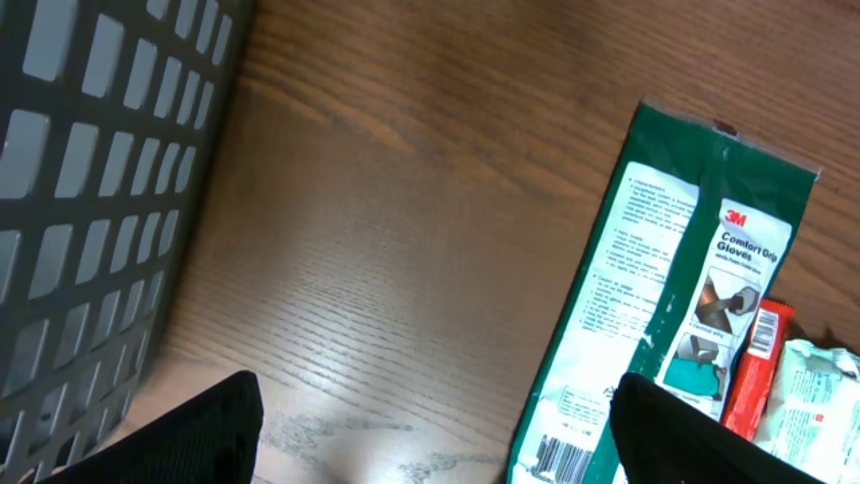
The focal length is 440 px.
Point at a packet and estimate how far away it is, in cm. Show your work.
Pixel: (774, 316)
Opposite edges: (739, 363), (772, 374)
Size in pixels = √((772 - 739)² + (374 - 363)²) = 35 px
Real size ≈ 2.4 cm
Depth = focal length × real size / size in pixels = 440 × 2.4 / 35 = 30.2 cm
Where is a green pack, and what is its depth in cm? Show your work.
Pixel: (703, 207)
Opposite edges: (572, 289), (736, 350)
Size in pixels = √((736 - 572)² + (350 - 289)²) = 175 px
Real size ≈ 12.0 cm
Depth = focal length × real size / size in pixels = 440 × 12.0 / 175 = 30.2 cm
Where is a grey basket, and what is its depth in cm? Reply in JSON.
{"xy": [117, 65], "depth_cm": 15.2}
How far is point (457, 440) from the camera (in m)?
0.311
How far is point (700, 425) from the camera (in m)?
0.069
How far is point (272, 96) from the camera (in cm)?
28.4
